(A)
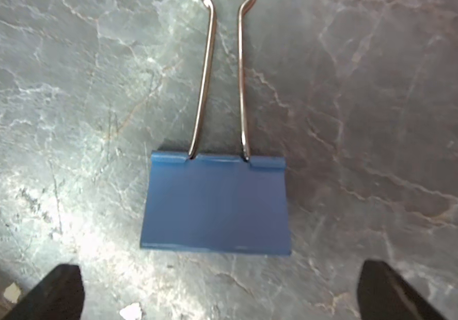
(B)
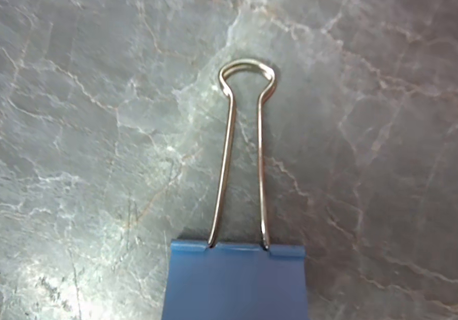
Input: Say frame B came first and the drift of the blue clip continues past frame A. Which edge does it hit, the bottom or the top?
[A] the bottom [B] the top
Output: B
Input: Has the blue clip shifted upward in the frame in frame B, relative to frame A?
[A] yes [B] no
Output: B
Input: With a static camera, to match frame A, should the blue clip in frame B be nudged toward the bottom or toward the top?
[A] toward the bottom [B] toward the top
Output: B
